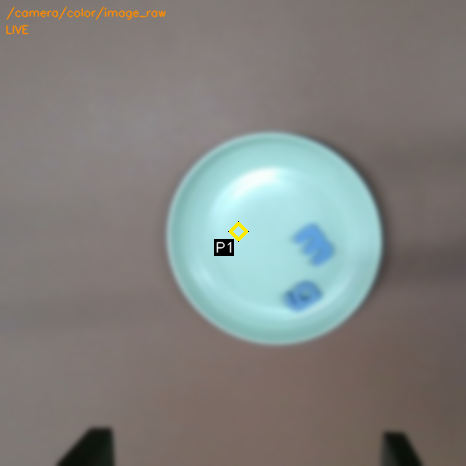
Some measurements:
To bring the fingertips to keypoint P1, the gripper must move 2.7 centimetres to the left, 8.7 centimetres up and 28.8 centimetres forward.
